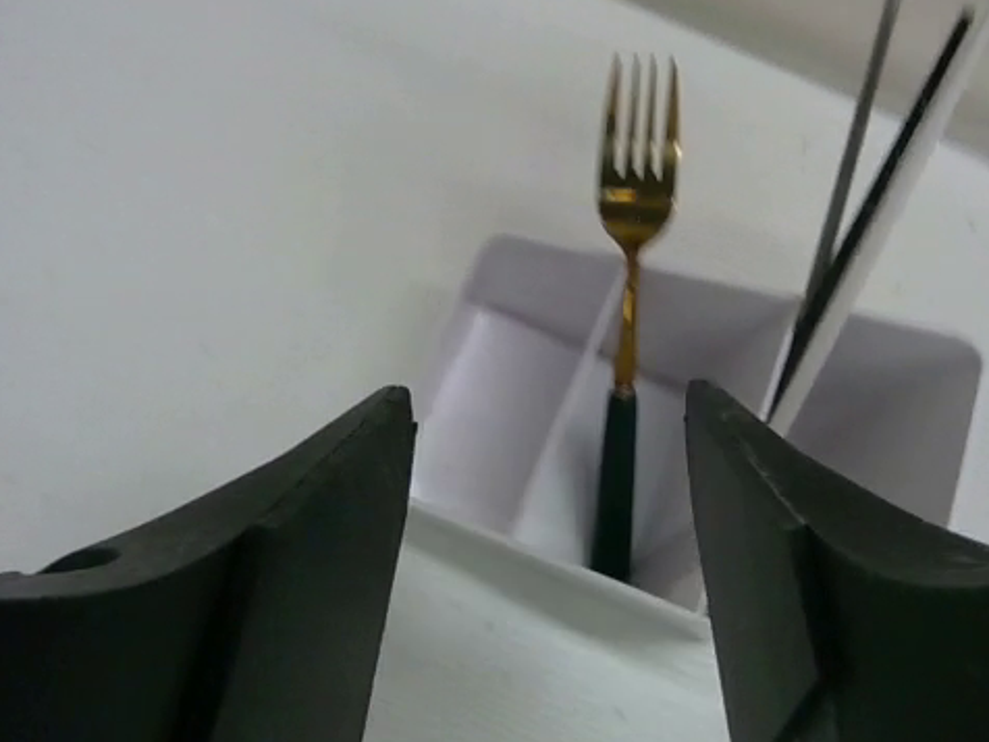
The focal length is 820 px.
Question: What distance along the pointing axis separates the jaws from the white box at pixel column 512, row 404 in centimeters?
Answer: 10

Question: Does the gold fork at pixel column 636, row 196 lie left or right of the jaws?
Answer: right

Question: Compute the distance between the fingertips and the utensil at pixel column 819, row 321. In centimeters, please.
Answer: 11

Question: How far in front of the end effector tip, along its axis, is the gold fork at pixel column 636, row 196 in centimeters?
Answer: 10

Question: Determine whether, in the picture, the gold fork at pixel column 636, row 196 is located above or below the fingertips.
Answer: above

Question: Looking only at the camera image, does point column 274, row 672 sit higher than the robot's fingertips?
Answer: no

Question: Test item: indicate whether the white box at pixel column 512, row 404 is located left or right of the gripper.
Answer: left

